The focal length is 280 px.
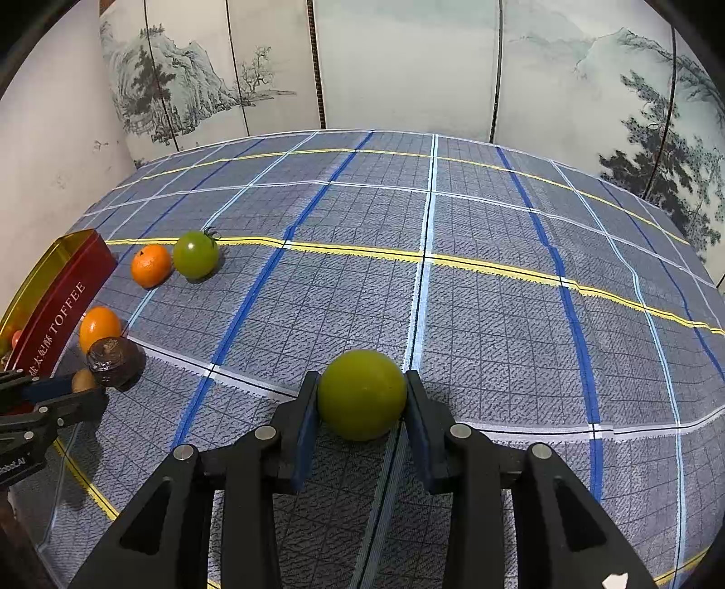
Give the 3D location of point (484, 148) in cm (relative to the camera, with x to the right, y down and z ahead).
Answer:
(19.3, -24.8, 35.1)

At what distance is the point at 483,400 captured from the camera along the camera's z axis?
11.8cm

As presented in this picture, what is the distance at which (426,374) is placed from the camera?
131 mm

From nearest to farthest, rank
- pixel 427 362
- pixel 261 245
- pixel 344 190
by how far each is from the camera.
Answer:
pixel 427 362, pixel 261 245, pixel 344 190

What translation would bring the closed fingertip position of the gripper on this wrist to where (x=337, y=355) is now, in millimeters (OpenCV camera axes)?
(-13, -12, 11)

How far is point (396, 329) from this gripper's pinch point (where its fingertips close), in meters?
0.04

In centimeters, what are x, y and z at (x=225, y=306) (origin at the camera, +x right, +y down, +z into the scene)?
(-8.7, -0.1, 16.6)

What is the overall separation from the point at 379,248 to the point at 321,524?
17.0cm

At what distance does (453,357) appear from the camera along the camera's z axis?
13.5 cm

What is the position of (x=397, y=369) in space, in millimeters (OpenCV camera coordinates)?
(14, 23, 102)

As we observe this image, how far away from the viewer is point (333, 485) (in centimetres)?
9.9

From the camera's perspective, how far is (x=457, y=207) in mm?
228

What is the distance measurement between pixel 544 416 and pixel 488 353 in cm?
4.6

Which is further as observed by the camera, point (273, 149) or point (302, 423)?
point (273, 149)

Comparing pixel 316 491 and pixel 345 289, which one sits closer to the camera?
pixel 316 491

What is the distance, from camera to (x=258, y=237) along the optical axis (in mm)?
213

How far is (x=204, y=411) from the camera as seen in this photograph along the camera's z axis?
0.396ft

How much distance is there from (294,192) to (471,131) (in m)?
0.64

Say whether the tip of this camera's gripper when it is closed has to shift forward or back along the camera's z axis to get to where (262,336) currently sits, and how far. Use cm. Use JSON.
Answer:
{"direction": "forward", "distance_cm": 2.1}

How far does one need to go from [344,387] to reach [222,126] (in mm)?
1350

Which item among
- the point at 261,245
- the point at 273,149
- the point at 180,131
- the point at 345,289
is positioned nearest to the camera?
the point at 345,289

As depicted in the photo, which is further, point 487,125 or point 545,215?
point 487,125

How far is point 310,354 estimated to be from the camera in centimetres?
14.2

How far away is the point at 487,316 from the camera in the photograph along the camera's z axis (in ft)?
0.49

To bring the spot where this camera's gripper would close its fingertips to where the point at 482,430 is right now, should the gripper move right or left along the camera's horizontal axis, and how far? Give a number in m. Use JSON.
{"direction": "right", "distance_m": 0.054}

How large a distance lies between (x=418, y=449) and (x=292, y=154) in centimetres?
39.3

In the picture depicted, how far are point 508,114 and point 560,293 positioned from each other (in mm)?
678
